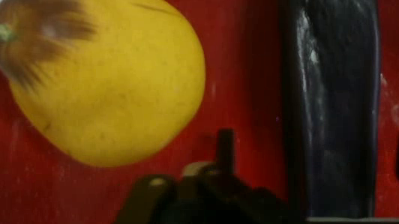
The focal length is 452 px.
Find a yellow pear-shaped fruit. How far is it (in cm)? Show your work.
Pixel: (106, 74)
Endpoints: (7, 78), (205, 69)
Size in pixels = √((205 − 7)² + (78 − 69)²) = 198 px
True size ≈ 7.2 cm
Distance from the camera = focal length × true size ÷ size in pixels = 452 × 7.2 ÷ 198 = 16.4 cm
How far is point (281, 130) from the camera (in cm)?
21.8
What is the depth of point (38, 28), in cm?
14.5
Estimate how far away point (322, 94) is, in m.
0.185
